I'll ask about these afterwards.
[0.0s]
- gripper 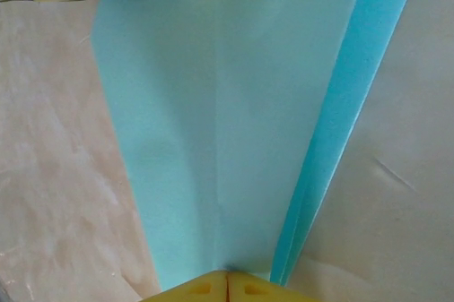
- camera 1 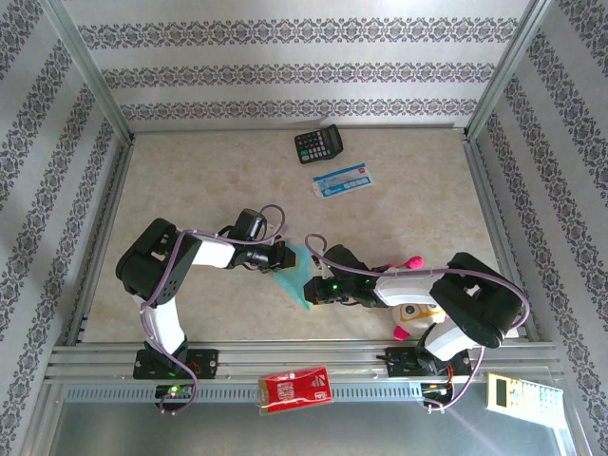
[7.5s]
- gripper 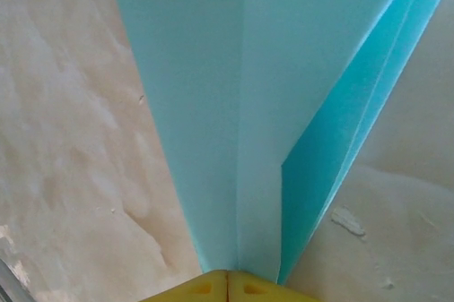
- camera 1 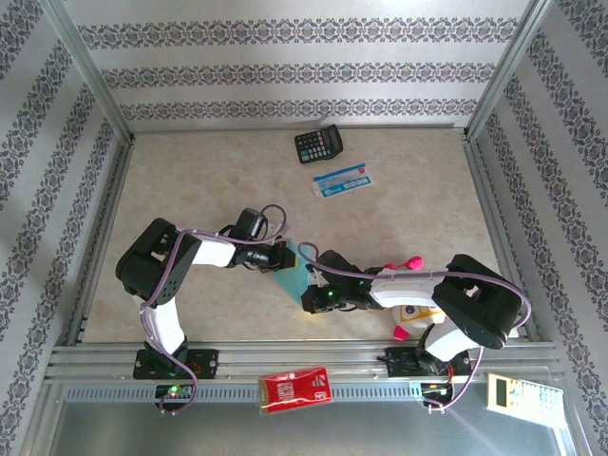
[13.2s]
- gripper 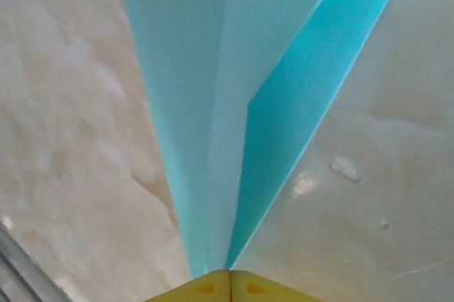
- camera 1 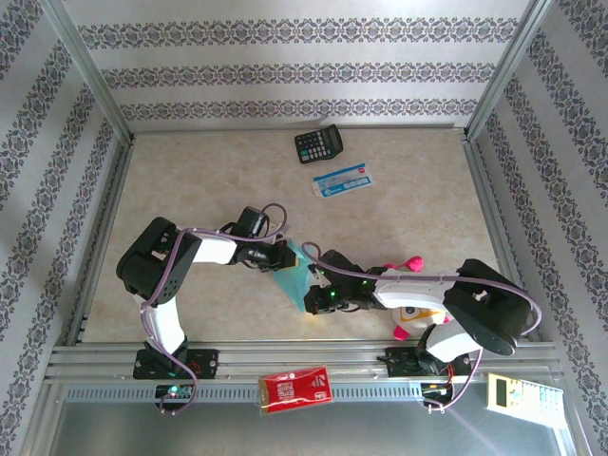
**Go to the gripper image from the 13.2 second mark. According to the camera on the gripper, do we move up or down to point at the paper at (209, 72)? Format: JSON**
{"result": "up"}

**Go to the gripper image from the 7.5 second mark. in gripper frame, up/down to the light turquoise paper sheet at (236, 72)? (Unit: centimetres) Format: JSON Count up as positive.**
{"up_cm": 5.3}

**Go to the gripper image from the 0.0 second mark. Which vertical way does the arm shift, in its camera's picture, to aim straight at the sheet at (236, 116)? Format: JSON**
{"result": "up"}

